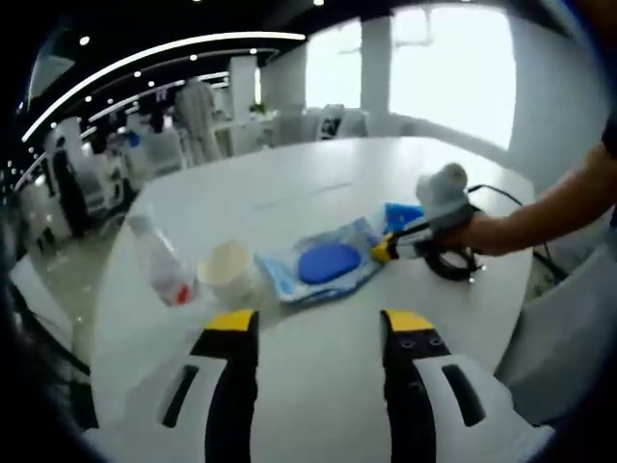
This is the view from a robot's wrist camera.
Is it the bottle near <160, 265> or the large wipes pack near <327, 265> that's farther from the camera?
[A] the large wipes pack
[B] the bottle
Answer: A
Is the small blue pack near <400, 214> less than 30 cm away from where the picture was taken?
[A] No
[B] Yes
Answer: A
what's the real distance the large wipes pack near <327, 265> to the cup near <229, 273>
[A] 36.1 cm
[B] 15.1 cm
[C] 23.4 cm
Answer: B
how much further is the point at <327, 63> than the cup near <229, 273> from the cam
[A] 283.5 cm
[B] 1126.2 cm
[C] 565.0 cm
[D] 142.2 cm
Answer: A
The white table near <289, 183> — depth?
[A] 32.8 cm
[B] 61.4 cm
Answer: B
How far away does the point at <469, 254> sit from the point where this was shot?
[A] 17.6 cm
[B] 9.7 cm
[C] 32.0 cm
Answer: C
The point at <388, 149> is further than the point at <390, 184> by how much?
[A] 91.3 cm
[B] 11.1 cm
[C] 22.4 cm
[D] 45.3 cm
Answer: D
Which is nearest the camera out of the point at <314, 71> and the point at <296, 101>?
[A] the point at <296, 101>
[B] the point at <314, 71>
Answer: B
